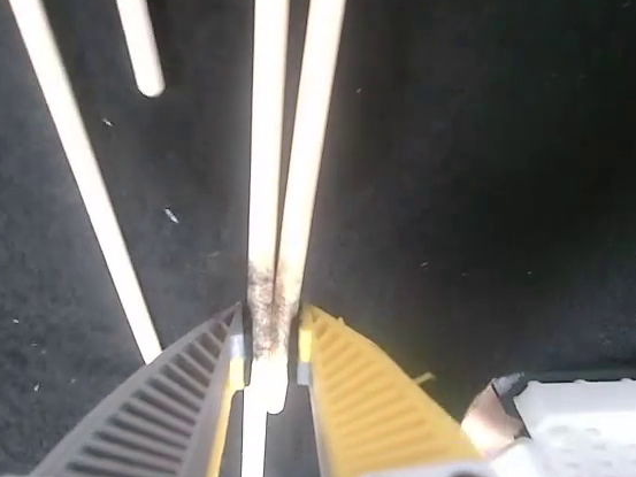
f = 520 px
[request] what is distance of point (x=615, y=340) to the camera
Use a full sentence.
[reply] Looking through the camera, point (x=615, y=340) is about 6.6 inches away.
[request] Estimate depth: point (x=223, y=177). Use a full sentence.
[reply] Point (x=223, y=177) appears at a camera distance of 5.5 inches.
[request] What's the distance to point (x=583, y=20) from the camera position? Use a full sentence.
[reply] Point (x=583, y=20) has a depth from the camera of 5.0 inches.
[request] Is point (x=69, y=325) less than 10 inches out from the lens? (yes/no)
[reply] Yes.
